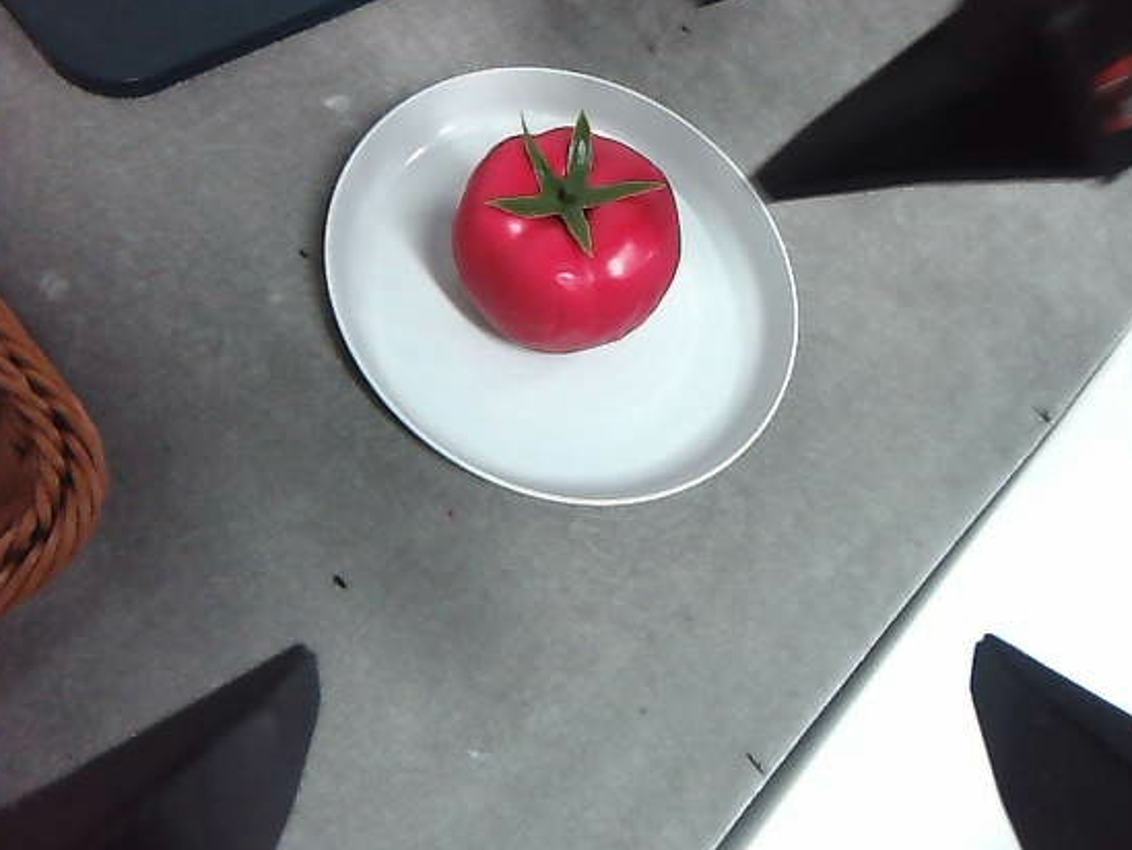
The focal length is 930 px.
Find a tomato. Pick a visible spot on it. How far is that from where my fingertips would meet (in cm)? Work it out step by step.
Where the fingertips would meet: at (656, 665), depth ≈ 12.3 cm
Tomato: at (568, 240), depth ≈ 30.7 cm
Ahead = object depth − fingertip depth = 30.7 − 12.3 = 18.4 cm
Right of the fingertips ≈ -2.7 cm
Down from the fingertips ≈ -9.5 cm
Straight-line distance = √(ahead² + right² + down²) = √(18.4² + (-2.7)² + (-9.5)²) = 20.9 cm
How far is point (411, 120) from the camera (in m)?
0.36
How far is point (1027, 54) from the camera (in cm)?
20.6
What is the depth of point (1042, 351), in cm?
45.3
